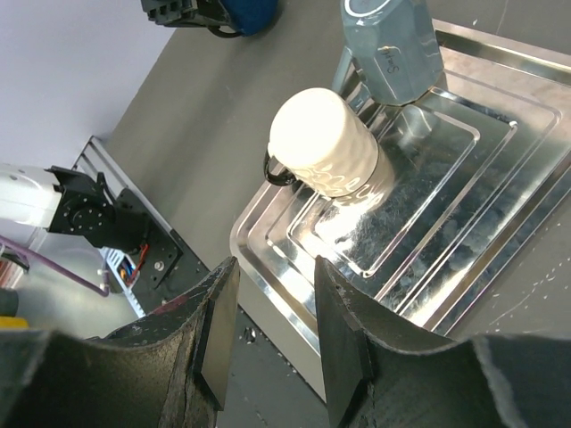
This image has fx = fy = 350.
[request] What depth does the camera see point <427, 329> at? Give it in inches. Digits only.
[reply] 12.1
[request] Which object has the greater depth, point <245, 335> or point <538, 283>?
[reply] point <245, 335>
[request] Point <525, 71> or point <231, 14>, farther from camera?
[reply] point <231, 14>
[request] Range to point <389, 211>? Give it in inches. Digits only.
[reply] 14.0
[request] Work out how far point <418, 287> is from the camera's viewpoint. Give it in inches. Digits only.
[reply] 12.6
[request] Could you tell me how far apart point <538, 283> and point <418, 287> really are? Give it in inches. Digits only.
[reply] 3.6
